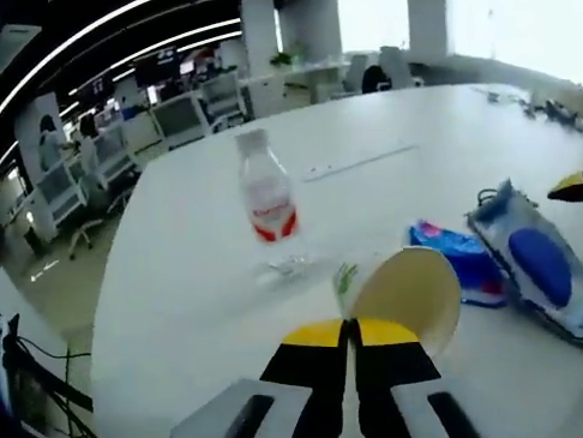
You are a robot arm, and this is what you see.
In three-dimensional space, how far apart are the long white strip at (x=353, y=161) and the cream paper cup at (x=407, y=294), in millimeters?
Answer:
435 millimeters or so.
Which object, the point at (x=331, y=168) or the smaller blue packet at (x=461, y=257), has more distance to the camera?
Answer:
the point at (x=331, y=168)
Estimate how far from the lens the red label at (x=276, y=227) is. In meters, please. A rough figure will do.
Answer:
That's 0.26 meters.
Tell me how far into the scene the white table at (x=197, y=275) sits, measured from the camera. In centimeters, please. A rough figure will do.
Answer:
Around 34 centimeters.
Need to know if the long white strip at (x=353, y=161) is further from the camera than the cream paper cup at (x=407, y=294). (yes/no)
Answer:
Yes
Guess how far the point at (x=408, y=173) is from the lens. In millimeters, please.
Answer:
Its depth is about 433 millimeters.
